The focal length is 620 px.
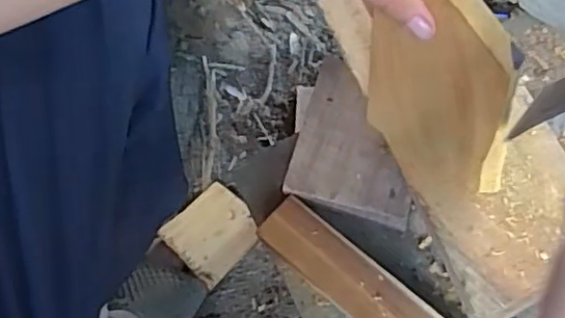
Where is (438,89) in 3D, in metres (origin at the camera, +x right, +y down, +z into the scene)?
(0.099, -0.043, 0.381)

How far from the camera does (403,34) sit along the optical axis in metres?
0.37

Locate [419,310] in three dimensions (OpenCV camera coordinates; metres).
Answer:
(0.101, 0.110, 0.454)

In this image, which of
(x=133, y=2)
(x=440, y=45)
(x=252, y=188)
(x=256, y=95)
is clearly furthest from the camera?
(x=256, y=95)

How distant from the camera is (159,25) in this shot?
16.31 inches

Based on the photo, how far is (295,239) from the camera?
0.50 metres

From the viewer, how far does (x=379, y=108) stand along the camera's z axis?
445 mm

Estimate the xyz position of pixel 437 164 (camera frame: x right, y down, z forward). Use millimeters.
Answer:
(110, 4, 429)

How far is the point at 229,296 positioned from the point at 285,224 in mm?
173

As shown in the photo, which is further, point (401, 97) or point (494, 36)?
point (401, 97)

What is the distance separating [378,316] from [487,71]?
0.22 meters

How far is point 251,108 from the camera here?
0.69m

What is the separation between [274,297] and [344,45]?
279 millimetres

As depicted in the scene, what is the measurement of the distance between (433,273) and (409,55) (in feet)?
0.65

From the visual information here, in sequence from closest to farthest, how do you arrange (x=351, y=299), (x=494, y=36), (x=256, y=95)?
(x=494, y=36) < (x=351, y=299) < (x=256, y=95)

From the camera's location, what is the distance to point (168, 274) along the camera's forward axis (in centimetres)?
63.7

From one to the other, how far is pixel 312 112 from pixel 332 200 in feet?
0.26

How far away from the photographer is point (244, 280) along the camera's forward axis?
647mm

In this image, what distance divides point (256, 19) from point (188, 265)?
0.28 metres

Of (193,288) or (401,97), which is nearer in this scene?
(401,97)

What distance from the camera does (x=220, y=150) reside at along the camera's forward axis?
685mm

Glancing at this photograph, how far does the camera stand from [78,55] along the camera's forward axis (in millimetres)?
384

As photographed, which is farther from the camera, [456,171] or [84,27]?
[456,171]
